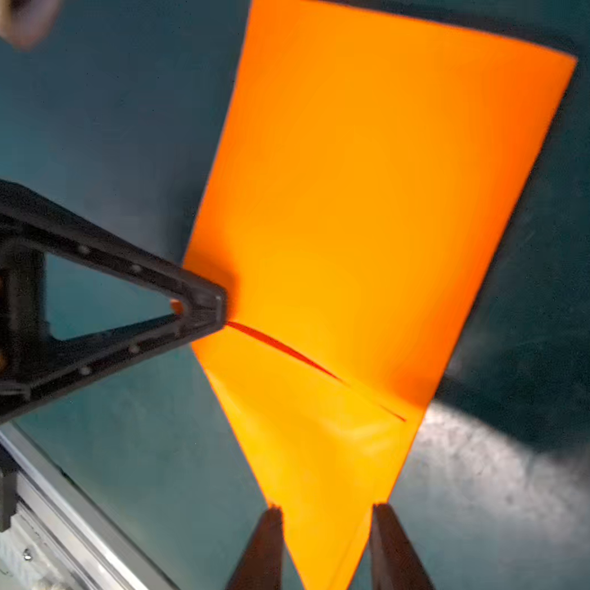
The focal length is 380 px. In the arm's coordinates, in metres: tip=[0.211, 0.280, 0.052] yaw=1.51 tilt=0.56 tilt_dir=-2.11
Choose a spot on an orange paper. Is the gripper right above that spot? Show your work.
Orange paper: pixel (387, 124)
Going straight down, the gripper lands at: (379, 439)
Error right in the picture ≈ 0.000 m
Error up in the picture ≈ 0.096 m
Picture right, in the arm's axes = (cos(yaw), sin(yaw)) = (cos(1.51), sin(1.51)) = (0.061, 0.998)
Picture up, in the arm's axes = (-sin(yaw), cos(yaw)) = (-0.998, 0.061)
Move = error right × picture right + error up × picture up = 0.000 × (0.061, 0.998) + 0.096 × (-0.998, 0.061) = (-0.096, 0.006) m
Target = tip + move = (0.211, 0.280) + (-0.096, 0.006) = (0.115, 0.286) m
Length of the move = √((-0.096)² + 0.006²) = 0.096 m
Lined up (within 0.02 m)? 0.096 ≥ 0.02, so no
